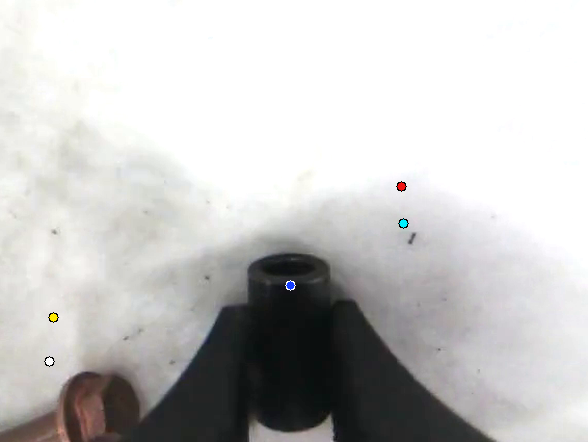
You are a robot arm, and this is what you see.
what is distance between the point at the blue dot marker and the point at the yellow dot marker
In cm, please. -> 5.4 cm.
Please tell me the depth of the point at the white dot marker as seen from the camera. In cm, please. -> 11.5 cm.
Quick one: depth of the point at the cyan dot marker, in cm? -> 10.7 cm.
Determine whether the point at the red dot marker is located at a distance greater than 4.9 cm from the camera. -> Yes.
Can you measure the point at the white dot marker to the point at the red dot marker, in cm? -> 8.6 cm.
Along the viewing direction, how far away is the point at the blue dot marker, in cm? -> 9.8 cm.
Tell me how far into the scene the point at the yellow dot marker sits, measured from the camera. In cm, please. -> 11.1 cm.
